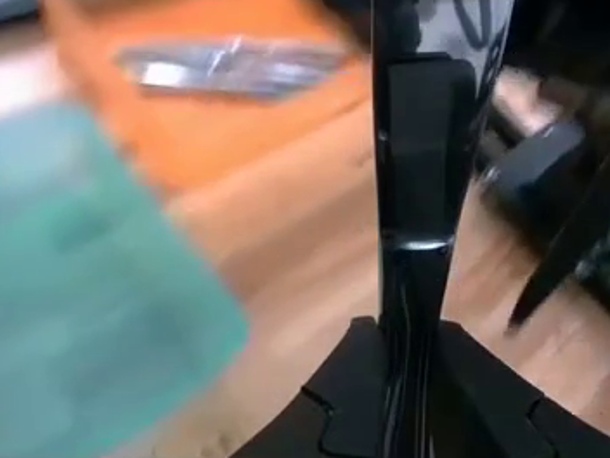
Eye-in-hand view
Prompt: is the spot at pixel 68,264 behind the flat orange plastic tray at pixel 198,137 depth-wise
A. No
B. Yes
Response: A

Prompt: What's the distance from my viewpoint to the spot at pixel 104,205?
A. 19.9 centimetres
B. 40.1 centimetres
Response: B

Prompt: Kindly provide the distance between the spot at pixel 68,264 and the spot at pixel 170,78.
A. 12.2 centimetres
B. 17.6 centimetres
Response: B

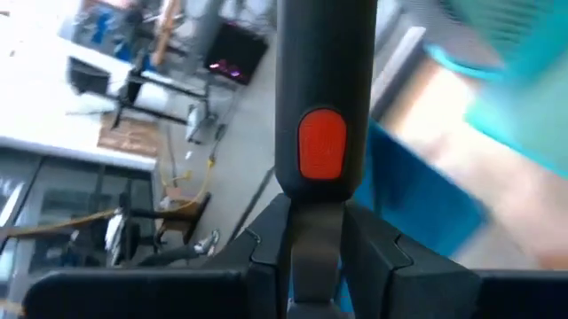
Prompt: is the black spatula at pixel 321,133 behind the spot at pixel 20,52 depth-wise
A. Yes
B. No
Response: B

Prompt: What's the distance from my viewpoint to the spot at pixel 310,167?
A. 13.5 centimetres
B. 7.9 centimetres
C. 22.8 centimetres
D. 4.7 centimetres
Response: B

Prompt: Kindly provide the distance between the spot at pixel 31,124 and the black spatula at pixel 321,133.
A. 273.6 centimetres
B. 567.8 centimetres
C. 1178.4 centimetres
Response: B

